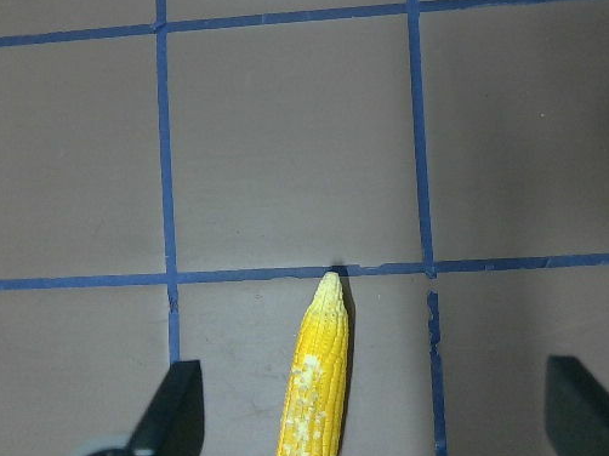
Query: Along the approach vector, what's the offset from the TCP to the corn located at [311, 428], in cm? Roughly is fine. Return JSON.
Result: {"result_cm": 29}
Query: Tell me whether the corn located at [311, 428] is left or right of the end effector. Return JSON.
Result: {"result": "left"}
